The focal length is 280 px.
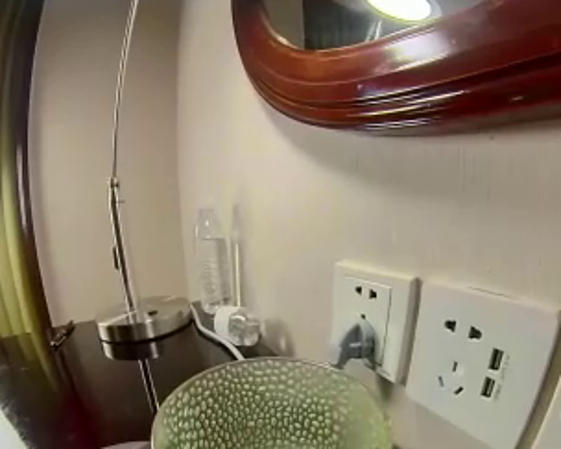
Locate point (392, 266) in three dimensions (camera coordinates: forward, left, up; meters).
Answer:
(0.204, -0.086, -0.030)

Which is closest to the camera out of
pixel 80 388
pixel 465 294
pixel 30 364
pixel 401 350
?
pixel 465 294

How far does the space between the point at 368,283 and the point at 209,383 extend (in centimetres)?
16.6

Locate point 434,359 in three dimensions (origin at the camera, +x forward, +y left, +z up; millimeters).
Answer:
(156, -105, -84)

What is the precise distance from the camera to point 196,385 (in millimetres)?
84

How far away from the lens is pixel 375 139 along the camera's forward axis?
22.8 centimetres

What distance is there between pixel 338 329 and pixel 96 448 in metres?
0.254

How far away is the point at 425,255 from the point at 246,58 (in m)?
0.386

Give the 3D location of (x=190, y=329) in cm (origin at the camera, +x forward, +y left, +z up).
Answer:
(44.8, 16.0, -17.9)

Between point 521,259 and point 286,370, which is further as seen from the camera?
point 521,259

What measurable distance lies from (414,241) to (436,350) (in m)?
0.077

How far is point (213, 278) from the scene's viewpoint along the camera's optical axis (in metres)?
0.529

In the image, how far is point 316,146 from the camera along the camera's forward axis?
30.2cm

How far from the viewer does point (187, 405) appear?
0.080 m

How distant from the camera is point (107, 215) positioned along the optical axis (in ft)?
3.285

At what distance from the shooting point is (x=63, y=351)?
354mm

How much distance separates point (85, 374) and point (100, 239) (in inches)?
32.67

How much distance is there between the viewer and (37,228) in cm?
87.6

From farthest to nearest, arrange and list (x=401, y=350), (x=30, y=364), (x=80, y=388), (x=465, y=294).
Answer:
(x=30, y=364), (x=80, y=388), (x=401, y=350), (x=465, y=294)

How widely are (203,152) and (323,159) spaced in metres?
0.533

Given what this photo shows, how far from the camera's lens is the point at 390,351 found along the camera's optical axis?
7.45 inches

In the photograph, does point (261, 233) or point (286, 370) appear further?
point (261, 233)

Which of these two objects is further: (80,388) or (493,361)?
(80,388)
